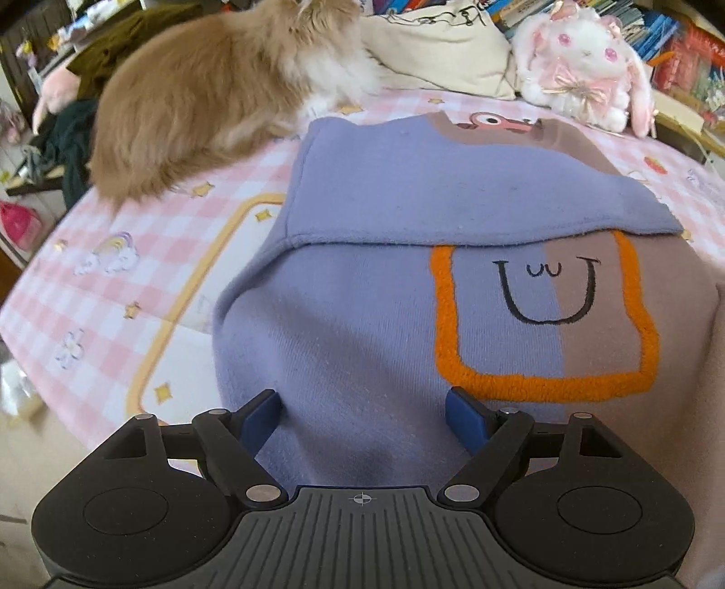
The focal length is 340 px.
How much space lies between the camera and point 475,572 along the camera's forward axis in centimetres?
3.9

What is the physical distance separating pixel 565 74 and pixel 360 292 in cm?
40.9

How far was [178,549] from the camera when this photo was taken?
4.0 centimetres

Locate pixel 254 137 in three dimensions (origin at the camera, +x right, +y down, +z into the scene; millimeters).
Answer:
(-118, -188, 316)

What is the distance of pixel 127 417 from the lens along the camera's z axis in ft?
0.563

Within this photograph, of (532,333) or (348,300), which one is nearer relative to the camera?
(532,333)

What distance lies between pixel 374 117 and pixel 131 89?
0.962ft

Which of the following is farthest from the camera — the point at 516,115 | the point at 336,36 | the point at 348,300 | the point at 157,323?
the point at 516,115

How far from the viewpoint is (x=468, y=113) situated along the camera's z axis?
0.341 metres

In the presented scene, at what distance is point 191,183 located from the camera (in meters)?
0.305

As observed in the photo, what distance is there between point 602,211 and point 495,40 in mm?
369

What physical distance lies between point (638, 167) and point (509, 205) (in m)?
0.280

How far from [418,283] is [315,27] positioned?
0.334m

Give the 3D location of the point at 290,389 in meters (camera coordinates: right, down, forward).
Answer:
(-0.031, 0.032, 0.138)

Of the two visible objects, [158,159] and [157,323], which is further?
[158,159]

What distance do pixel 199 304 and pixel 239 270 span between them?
38 millimetres

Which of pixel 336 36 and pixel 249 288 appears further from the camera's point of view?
pixel 336 36

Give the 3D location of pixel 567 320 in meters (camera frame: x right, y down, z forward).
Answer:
(0.102, 0.004, 0.149)

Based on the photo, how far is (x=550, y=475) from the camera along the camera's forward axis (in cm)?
6.0

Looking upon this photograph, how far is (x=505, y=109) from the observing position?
348 mm

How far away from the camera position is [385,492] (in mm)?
61

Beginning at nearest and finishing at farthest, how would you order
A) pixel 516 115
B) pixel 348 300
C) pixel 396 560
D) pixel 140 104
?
pixel 396 560 → pixel 348 300 → pixel 140 104 → pixel 516 115

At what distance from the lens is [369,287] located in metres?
0.175
